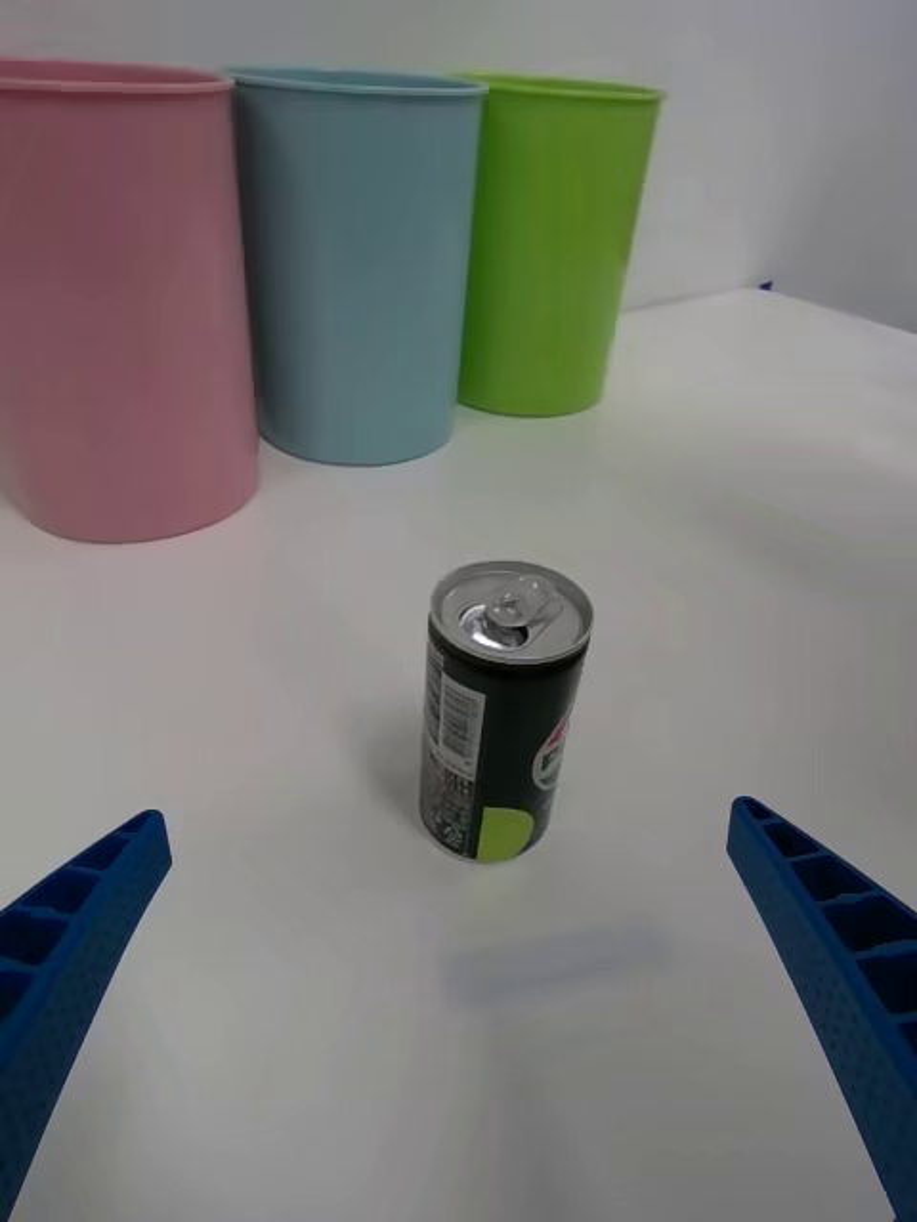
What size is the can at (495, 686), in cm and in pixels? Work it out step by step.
Physical span ≈ 11.5 cm
Opposite edges: (458, 856), (523, 562)
Span in the image = sqrt((523 - 458)^2 + (856 - 562)^2) = 301 px
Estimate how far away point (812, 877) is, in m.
0.125
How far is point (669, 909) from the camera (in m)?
0.274
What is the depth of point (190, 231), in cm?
36.5
